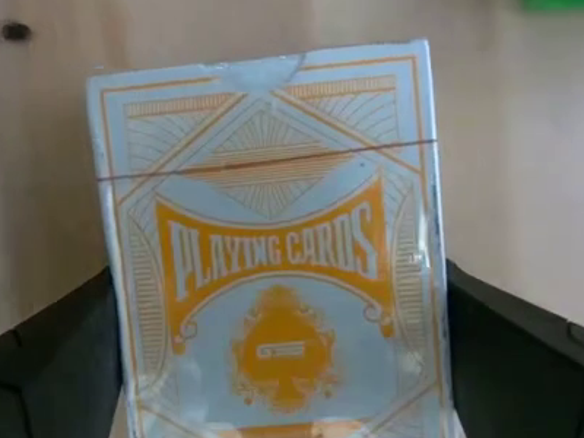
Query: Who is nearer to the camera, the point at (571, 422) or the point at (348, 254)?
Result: The point at (571, 422), I think.
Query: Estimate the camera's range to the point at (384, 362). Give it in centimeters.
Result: The depth is 9.8 centimeters.
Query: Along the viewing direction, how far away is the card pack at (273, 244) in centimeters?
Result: About 9.5 centimeters.
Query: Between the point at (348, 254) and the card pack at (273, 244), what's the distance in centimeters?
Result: I get 1.5 centimeters.
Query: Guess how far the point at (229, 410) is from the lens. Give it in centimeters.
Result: I'd say 9.8 centimeters.
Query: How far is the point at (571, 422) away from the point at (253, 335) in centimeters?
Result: Roughly 5.4 centimeters in a straight line.
